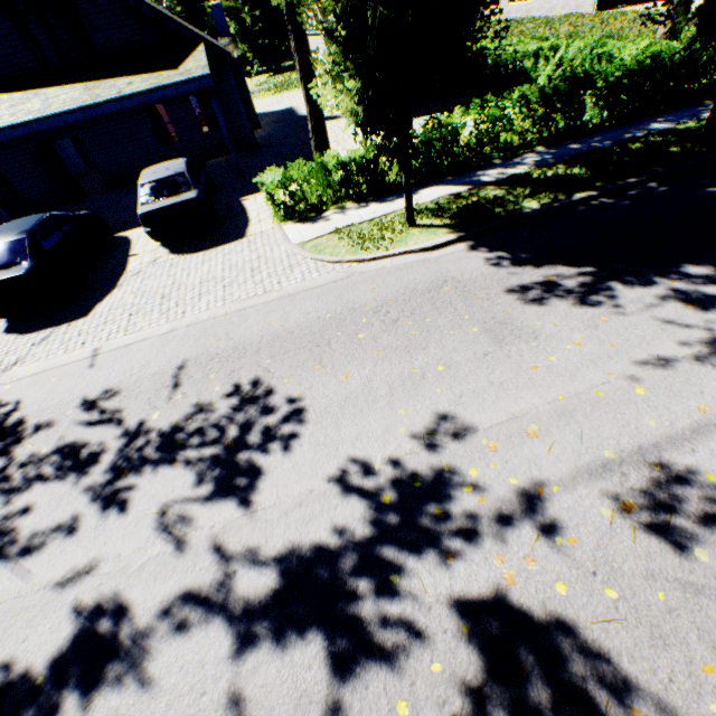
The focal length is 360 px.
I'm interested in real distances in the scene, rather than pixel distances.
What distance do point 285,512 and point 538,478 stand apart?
288 centimetres

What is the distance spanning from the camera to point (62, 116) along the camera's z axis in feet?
37.5

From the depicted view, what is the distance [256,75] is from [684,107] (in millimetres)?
48448

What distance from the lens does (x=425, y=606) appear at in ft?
10.9

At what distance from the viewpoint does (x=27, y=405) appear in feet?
21.1

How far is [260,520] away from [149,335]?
5.02 m

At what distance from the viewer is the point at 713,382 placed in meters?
4.37

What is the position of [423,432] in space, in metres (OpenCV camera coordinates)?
(0.84, 0.95, 4.59)

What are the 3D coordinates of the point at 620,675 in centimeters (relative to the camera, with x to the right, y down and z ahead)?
(204, 247, 279)

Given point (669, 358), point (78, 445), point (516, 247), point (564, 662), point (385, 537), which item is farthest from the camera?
point (516, 247)

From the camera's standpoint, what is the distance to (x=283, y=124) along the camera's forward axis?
20.0 meters

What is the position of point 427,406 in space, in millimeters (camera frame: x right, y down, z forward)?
(950, 661, 4863)

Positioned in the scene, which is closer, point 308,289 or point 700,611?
point 700,611

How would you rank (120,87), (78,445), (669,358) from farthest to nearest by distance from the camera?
(120,87) → (78,445) → (669,358)

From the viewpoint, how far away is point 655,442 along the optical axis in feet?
13.1

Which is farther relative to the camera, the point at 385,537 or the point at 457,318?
the point at 457,318

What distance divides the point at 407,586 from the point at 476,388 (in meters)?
2.59

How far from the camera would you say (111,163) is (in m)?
16.1

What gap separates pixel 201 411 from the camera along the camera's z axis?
5.55 meters

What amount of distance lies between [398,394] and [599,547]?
107 inches

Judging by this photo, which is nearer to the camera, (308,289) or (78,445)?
(78,445)

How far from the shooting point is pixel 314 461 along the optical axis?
4.58m

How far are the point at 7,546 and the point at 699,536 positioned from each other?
7715 millimetres
